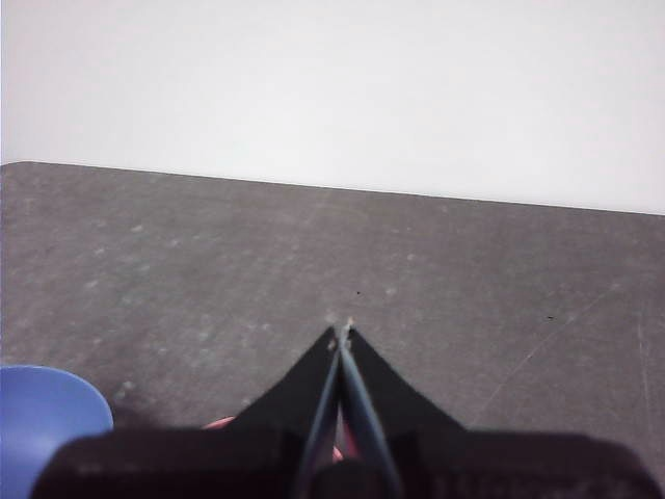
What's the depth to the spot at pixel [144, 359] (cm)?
About 49.4 cm.
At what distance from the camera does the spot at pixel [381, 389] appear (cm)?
Depth: 9.2 cm.
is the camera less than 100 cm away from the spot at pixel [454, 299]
yes
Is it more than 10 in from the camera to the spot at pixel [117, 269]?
yes
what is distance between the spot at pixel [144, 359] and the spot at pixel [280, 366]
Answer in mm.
143 mm
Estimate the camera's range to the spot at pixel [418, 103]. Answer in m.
About 0.734 m from the camera.
